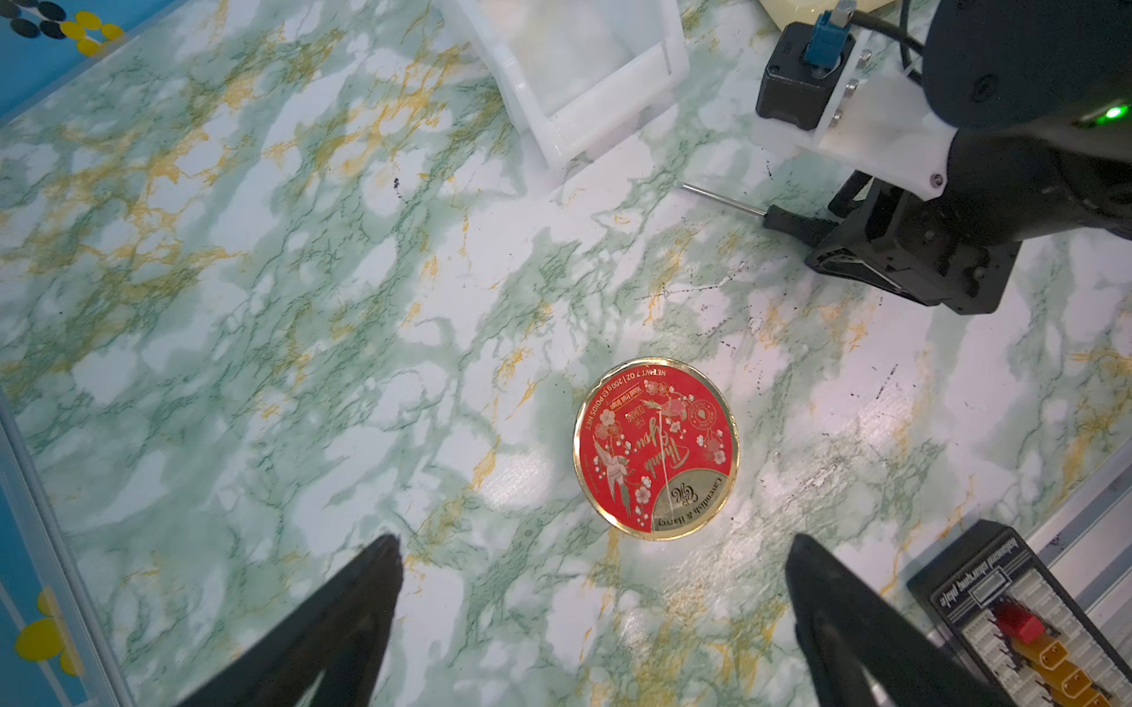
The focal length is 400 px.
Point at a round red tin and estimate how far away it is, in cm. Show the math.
Position in the image: (654, 428)
Endpoints: (573, 448), (738, 448)
Apparent size = 738 − 573 = 165 px
Physical size ≈ 9.7 cm
Distance = focal length × physical size ÷ apparent size = 400 × 9.7 ÷ 165 = 23.5 cm
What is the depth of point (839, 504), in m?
0.262
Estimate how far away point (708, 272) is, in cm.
28.9
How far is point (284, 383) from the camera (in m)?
0.289
